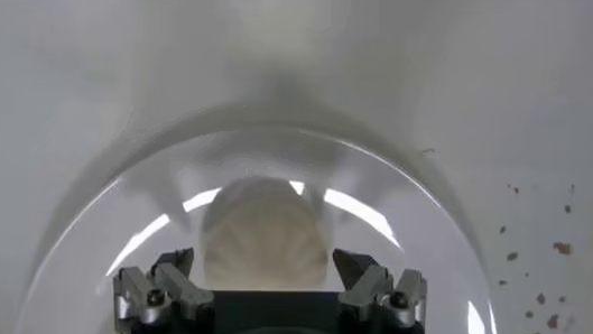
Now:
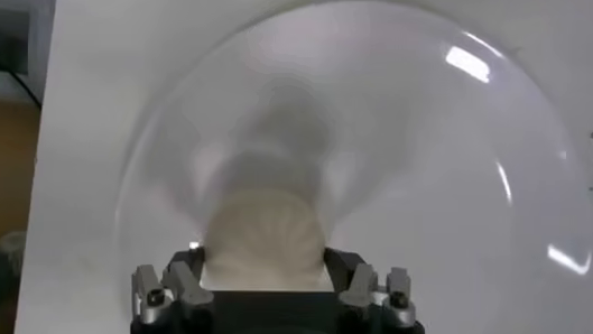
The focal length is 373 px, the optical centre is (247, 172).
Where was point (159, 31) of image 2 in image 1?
[59, 154]
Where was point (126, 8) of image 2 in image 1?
[23, 132]
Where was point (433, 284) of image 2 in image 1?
out of view
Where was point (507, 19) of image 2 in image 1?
[414, 122]
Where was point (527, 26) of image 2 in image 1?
[434, 128]
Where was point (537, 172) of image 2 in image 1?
[448, 277]
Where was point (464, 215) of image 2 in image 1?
hidden
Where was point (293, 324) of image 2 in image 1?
on the gripper
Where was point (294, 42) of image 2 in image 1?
[193, 168]
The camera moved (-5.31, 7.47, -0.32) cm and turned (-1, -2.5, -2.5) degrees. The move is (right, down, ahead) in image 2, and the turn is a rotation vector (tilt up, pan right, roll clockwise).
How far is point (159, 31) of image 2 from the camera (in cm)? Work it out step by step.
In image 1: (59, 154)
Lens distortion: small
Corrected for the turn = (59, 154) rotated by (1, 2.5, 2.5) degrees = (80, 140)
Parallax in y = 140 - 31 = 109 px
Pixels from centre = 140 - 172 = -32 px
Depth = (focal length × move down - pixels from centre × move ahead) / parallax = (373 × 7.47 - (-32) × (-0.32)) / 109 = (2786.31 - 10.24) / 109 = 2776.07 / 109 = 25.5 cm
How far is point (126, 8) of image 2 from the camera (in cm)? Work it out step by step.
In image 1: (23, 132)
Lens distortion: small
Corrected for the turn = (23, 132) rotated by (1, 2.5, 2.5) degrees = (46, 117)
Parallax in y = 117 - 8 = 109 px
Pixels from centre = 117 - 172 = -55 px
Depth = (focal length × move down - pixels from centre × move ahead) / parallax = (373 × 7.47 - (-55) × (-0.32)) / 109 = (2786.31 - 17.6) / 109 = 2768.71 / 109 = 25.4 cm
